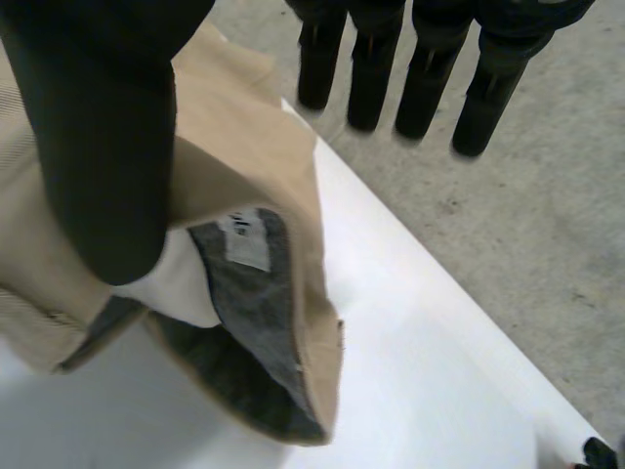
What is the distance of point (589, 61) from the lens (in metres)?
0.448

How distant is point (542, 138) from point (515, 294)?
21.8 centimetres

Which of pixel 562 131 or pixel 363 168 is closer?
pixel 562 131

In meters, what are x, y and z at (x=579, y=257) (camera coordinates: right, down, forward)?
(0.354, 0.034, 0.499)

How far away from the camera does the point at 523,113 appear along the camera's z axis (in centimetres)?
49.1

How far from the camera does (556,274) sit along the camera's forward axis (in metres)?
0.517

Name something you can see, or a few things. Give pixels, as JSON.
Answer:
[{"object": "white label", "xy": [245, 239]}]

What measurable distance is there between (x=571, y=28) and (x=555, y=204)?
0.691 ft

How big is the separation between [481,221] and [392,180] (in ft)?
0.475

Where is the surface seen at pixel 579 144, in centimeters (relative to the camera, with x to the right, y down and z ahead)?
(33.1, -10.7, 46.7)

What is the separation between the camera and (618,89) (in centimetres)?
43.9

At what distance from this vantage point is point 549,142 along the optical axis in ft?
1.585

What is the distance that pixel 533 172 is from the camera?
1.646 ft

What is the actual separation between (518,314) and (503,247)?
0.099 metres

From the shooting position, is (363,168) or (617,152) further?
(363,168)

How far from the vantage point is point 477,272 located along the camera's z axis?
1.865 feet

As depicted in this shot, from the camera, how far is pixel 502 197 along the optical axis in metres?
0.531
